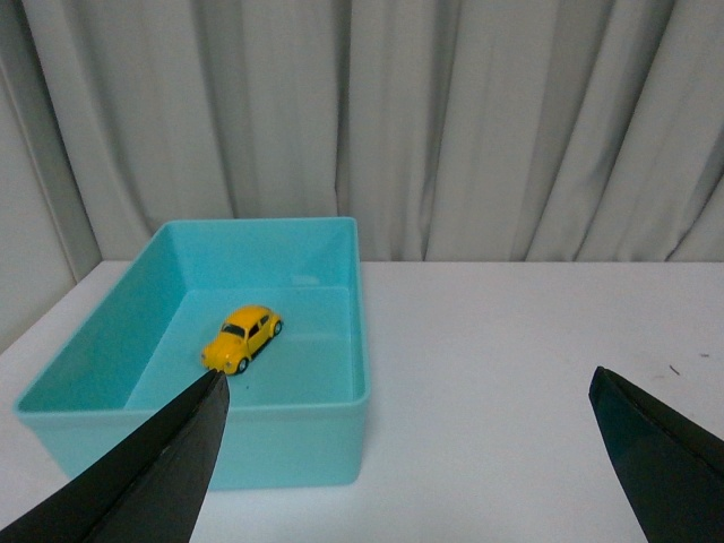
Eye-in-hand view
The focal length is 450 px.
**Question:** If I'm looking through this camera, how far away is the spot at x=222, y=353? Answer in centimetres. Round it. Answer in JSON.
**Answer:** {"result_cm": 45}

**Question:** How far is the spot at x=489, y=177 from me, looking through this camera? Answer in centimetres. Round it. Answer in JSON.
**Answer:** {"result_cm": 60}

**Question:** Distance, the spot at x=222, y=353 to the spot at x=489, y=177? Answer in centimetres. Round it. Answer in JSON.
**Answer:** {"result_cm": 40}

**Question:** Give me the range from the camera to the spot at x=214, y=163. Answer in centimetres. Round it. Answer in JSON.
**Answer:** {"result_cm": 57}

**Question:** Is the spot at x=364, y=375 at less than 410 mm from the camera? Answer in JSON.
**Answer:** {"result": true}

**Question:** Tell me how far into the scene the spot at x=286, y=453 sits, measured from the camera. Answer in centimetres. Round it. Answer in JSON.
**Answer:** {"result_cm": 33}

